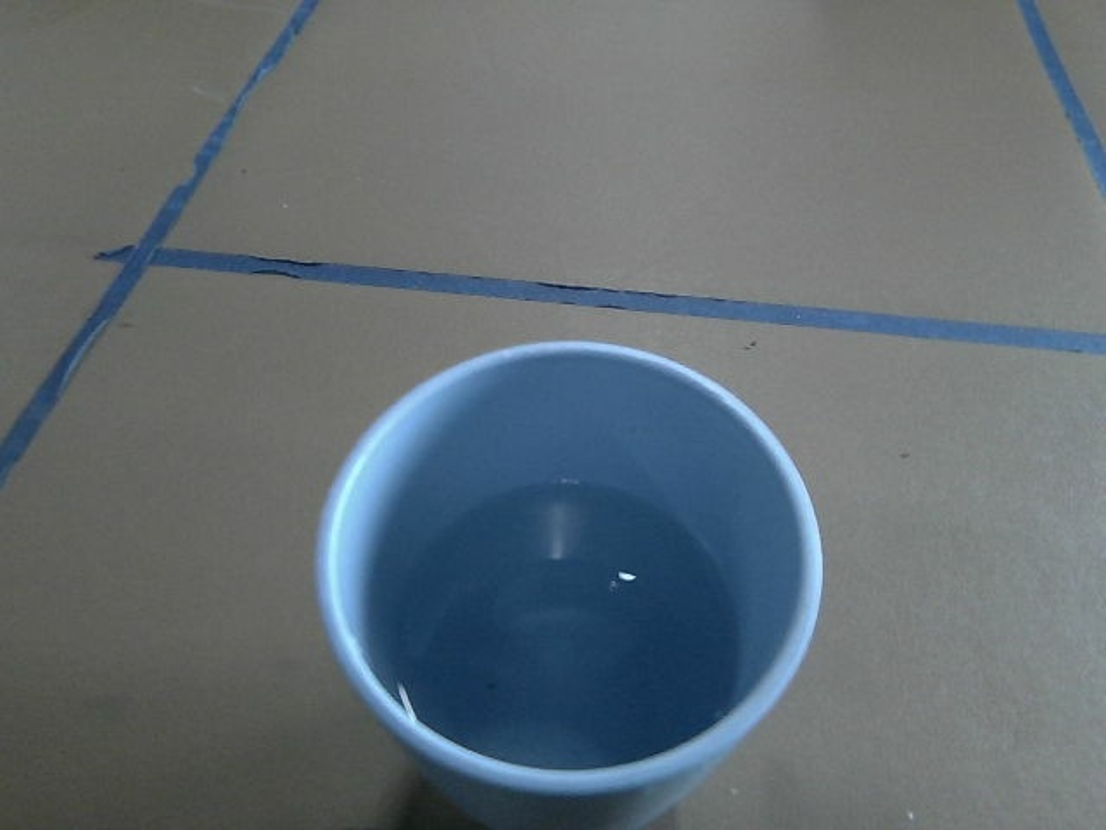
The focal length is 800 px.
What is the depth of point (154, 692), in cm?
21.3
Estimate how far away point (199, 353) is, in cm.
28.7
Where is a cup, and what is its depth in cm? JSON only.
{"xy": [571, 549], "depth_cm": 19.7}
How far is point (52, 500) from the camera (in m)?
0.249
